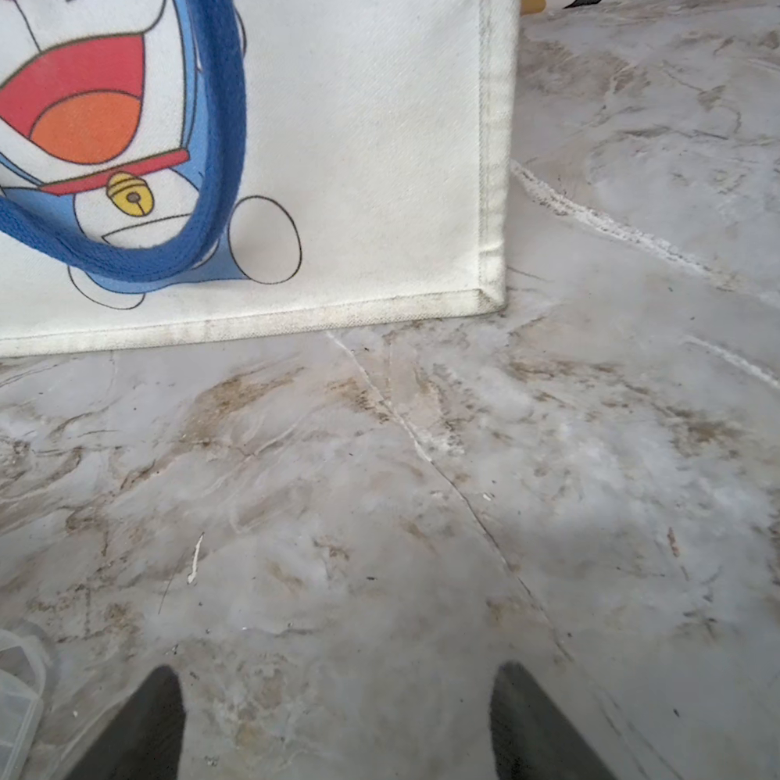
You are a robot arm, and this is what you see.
the move, not forward, that aims the claw at the canvas bag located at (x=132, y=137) (inches)? Round it. Leave out the unit. Count right and down as positive.
(-3, -3)
The canvas bag: how far in front of the fingers, along the direction the hand points (inches)? Round it. Leave out the unit.
6
